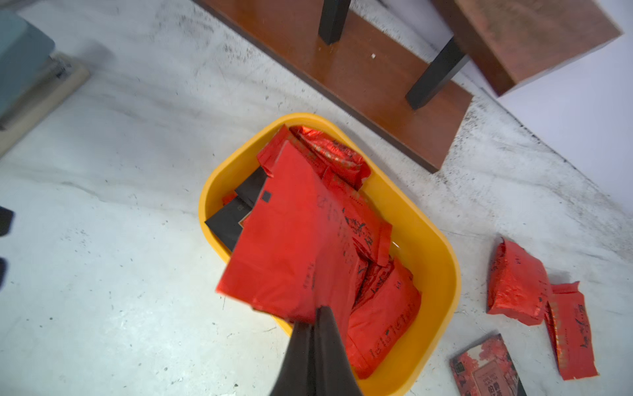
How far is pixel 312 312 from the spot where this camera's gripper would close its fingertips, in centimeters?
1.8

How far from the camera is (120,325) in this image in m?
0.216

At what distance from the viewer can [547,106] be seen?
33.6 centimetres

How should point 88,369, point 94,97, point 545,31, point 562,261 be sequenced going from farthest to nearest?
point 562,261 > point 94,97 > point 88,369 > point 545,31

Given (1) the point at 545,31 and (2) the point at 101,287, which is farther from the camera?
(2) the point at 101,287

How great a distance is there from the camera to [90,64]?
0.280 metres

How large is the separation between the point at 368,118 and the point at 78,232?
0.357 meters

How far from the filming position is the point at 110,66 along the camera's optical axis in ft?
0.931

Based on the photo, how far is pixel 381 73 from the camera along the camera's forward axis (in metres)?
0.333

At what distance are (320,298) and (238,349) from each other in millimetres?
192

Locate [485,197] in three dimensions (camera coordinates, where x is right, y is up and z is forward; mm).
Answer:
(254, -5, 326)

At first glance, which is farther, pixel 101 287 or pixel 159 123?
pixel 159 123

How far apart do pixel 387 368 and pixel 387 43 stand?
40.2cm

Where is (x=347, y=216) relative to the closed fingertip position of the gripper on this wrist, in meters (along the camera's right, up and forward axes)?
(0.035, 0.029, 0.134)

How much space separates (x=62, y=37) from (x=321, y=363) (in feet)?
1.490

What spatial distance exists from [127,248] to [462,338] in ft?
1.293

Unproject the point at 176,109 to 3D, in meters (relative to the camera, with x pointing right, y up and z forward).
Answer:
(-0.174, 0.100, 0.283)

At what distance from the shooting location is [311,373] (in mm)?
67

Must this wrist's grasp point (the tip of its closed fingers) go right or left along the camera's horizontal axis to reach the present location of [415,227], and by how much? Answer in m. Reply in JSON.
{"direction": "right", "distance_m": 0.111}

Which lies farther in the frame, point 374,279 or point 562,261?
point 562,261

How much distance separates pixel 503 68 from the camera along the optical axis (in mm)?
161

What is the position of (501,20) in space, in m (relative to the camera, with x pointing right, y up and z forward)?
(0.147, 0.125, 0.172)

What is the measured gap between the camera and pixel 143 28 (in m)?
0.306

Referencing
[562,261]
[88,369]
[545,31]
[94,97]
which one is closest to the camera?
[545,31]

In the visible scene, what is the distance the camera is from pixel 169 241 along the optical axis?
0.796 ft

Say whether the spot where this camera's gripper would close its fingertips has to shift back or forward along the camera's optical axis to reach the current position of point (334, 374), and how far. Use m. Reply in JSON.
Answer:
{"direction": "back", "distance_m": 0.034}

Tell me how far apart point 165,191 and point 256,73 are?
191 millimetres
